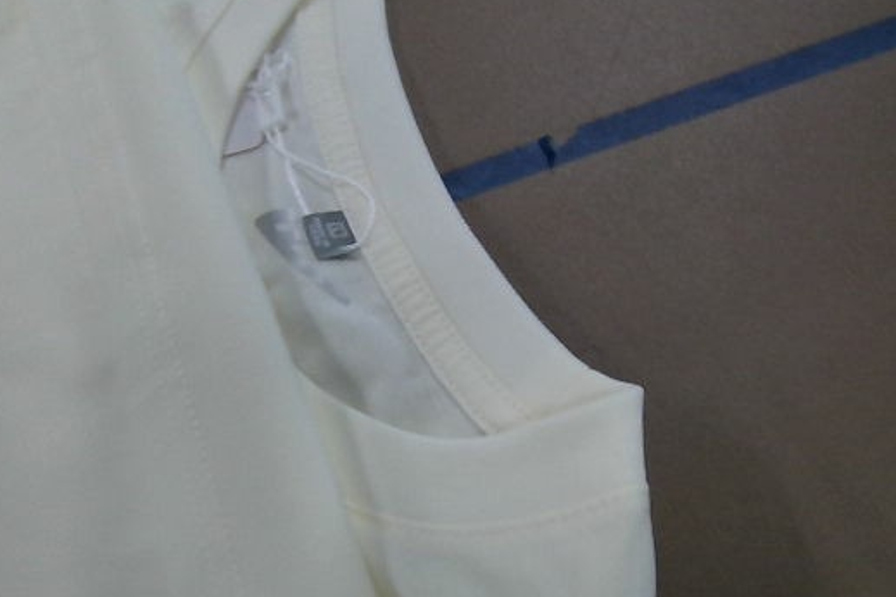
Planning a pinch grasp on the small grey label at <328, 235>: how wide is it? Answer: I'd put it at 1.2 cm.
